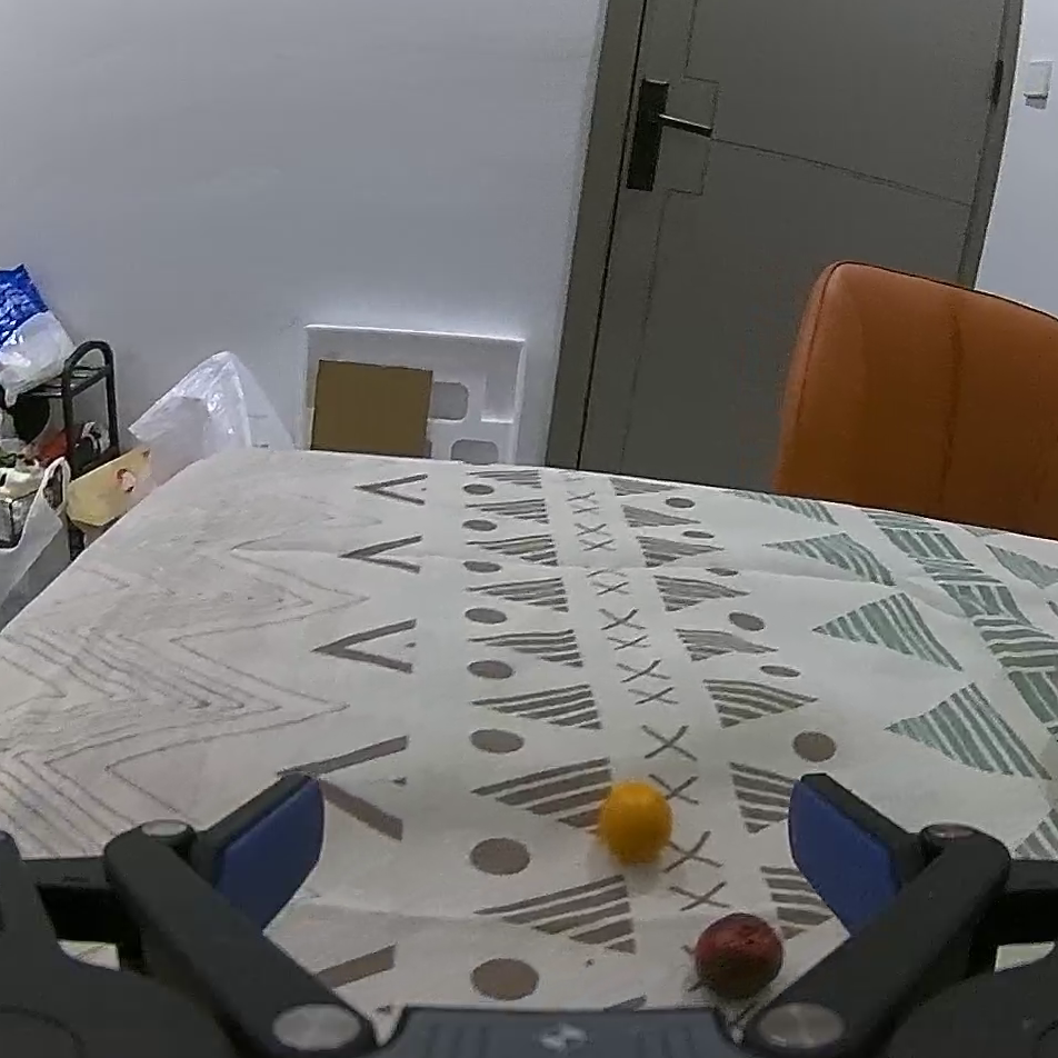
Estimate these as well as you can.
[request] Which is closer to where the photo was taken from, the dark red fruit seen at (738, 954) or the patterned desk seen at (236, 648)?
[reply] dark red fruit
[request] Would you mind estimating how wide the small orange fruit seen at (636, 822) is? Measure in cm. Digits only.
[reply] 2.4
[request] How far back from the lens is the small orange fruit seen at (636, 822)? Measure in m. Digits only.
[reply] 0.255
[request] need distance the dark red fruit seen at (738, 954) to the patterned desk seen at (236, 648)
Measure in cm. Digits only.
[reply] 23.2
